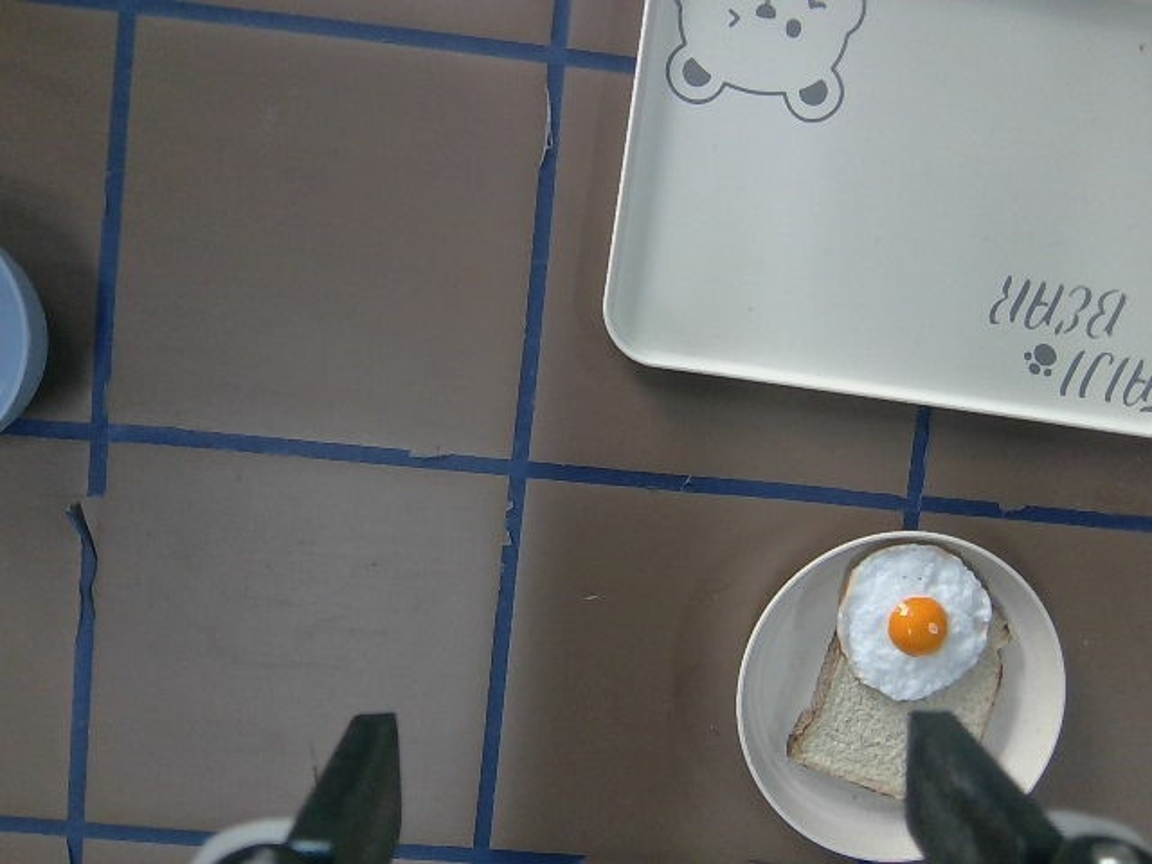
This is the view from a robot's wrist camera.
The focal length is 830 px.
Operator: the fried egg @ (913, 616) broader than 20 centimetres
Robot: No.
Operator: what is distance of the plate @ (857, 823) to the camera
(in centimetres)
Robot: 50.8 centimetres.
